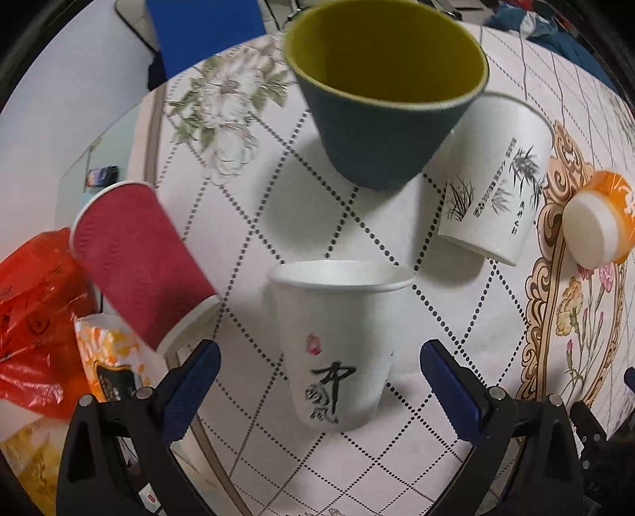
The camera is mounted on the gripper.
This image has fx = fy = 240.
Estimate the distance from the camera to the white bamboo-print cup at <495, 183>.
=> That's 9.1 centimetres.
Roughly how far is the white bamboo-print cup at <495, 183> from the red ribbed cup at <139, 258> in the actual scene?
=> 19.9 centimetres
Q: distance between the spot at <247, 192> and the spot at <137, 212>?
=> Approximately 8.2 centimetres.
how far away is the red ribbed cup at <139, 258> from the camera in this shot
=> Close to 11.6 centimetres.
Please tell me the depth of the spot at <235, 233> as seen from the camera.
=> 17.2 centimetres from the camera.
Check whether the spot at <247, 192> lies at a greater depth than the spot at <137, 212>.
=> yes
